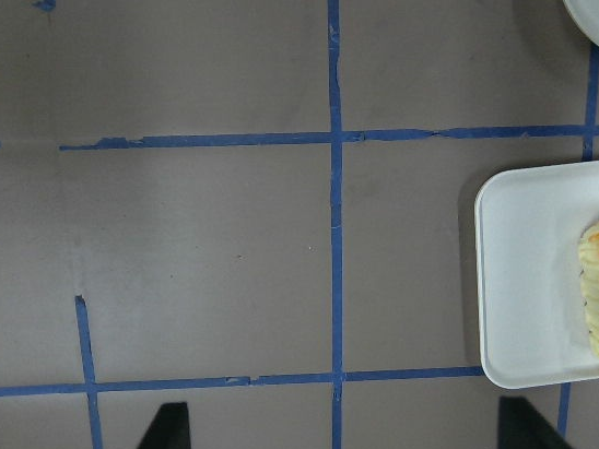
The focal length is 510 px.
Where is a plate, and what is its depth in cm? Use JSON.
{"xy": [535, 211], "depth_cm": 48.5}
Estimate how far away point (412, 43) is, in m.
0.45
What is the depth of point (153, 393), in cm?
50.5
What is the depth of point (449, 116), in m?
0.47
